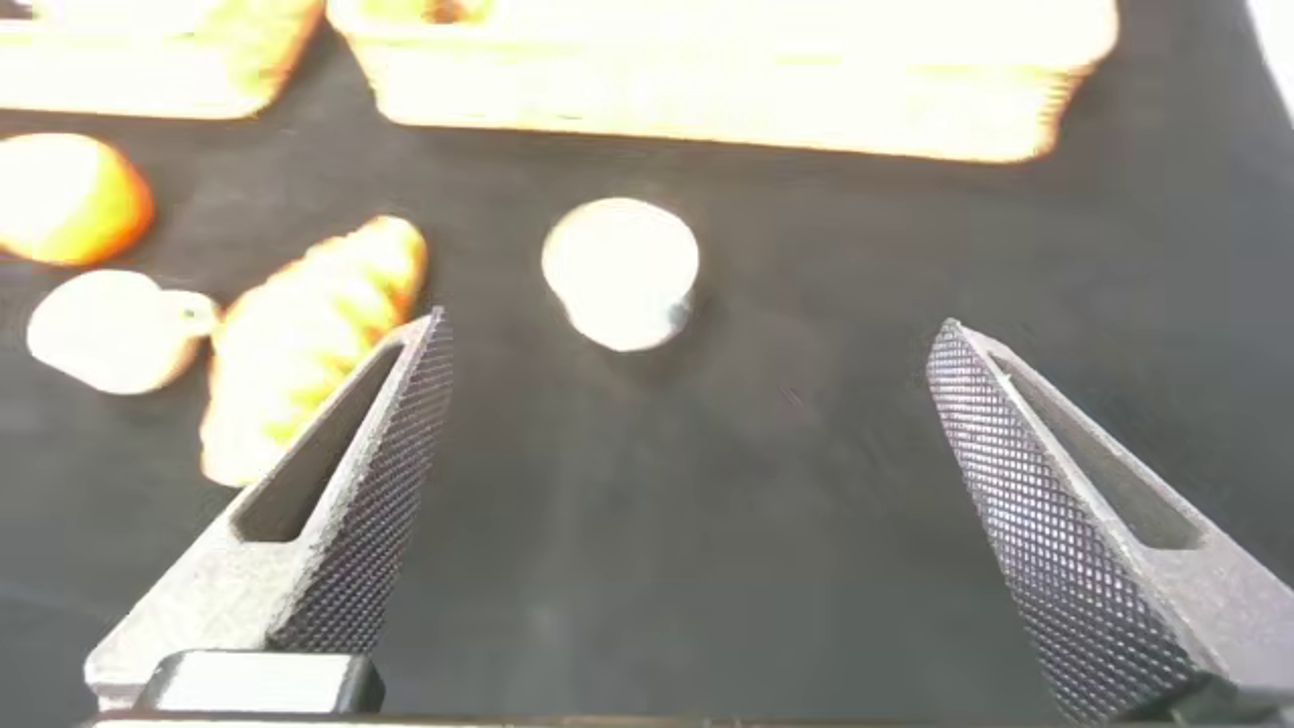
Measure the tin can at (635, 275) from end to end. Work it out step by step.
Actual size ≈ 7.0 cm
Edges: (544, 275), (696, 275)
Apparent size = 696 - 544 = 152 px
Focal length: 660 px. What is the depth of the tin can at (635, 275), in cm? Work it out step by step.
Distance = focal length × actual size / apparent size = 660 × 7.0 / 152 = 30.4 cm
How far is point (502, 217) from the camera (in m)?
0.376
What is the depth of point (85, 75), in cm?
42.1
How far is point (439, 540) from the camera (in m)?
0.295
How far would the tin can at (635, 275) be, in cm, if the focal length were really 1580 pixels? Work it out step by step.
Distance = focal length × actual size / apparent size = 1580 × 7.0 / 152 = 72.8 cm
